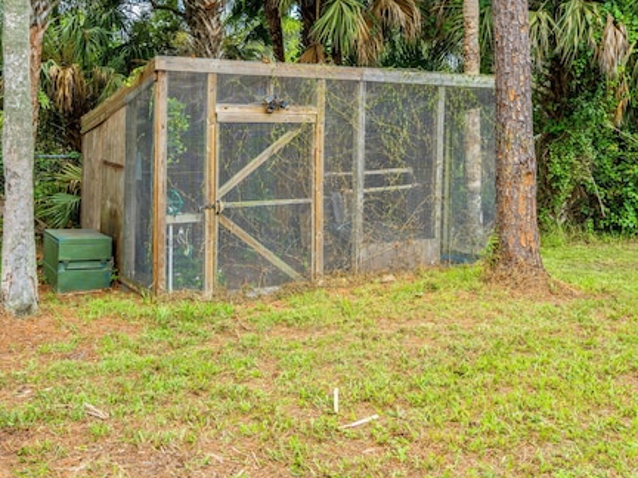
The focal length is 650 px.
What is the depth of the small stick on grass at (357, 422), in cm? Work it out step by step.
Edge pixels: (340, 428), (379, 415)
True size ≈ 19.8 cm
Apparent size = √((379 − 340)² + (428 − 415)²) = 41 px
Depth = focal length × true size / apparent size = 650 × 19.8 / 41 = 313.9 cm
